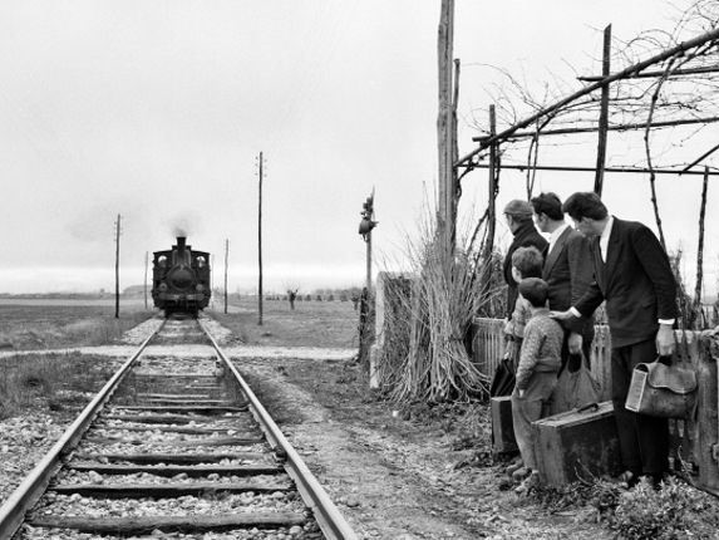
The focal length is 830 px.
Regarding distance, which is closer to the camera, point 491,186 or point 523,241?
point 523,241

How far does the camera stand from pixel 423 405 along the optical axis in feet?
28.7

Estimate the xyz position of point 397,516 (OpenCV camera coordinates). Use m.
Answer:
(0.22, 1.47, 4.95)

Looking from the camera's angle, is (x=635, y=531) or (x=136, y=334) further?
(x=136, y=334)

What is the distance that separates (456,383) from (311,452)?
2.39 metres

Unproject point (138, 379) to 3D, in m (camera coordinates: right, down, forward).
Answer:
(-3.26, 1.62, 12.36)

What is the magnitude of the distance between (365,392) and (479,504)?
18.8 ft

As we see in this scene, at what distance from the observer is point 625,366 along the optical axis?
16.6 feet

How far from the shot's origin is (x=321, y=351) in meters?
20.2

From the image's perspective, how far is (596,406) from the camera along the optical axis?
540 cm

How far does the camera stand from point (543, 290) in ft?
17.9

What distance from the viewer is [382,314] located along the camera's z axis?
34.2 feet

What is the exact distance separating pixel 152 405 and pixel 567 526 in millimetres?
6015

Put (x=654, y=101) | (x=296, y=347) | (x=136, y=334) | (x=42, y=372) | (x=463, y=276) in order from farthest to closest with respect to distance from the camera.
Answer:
(x=136, y=334) > (x=296, y=347) > (x=42, y=372) > (x=463, y=276) > (x=654, y=101)

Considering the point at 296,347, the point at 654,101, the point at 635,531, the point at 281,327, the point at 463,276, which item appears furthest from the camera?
the point at 281,327

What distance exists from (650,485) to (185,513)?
8.86 ft

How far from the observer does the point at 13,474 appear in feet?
19.6

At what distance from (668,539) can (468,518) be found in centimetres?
123

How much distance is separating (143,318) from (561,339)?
37.6m

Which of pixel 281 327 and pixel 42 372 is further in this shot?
pixel 281 327

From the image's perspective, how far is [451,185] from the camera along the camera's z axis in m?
9.53

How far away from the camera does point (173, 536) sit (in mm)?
4318

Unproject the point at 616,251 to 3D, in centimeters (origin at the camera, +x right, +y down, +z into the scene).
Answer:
(155, -11, 498)
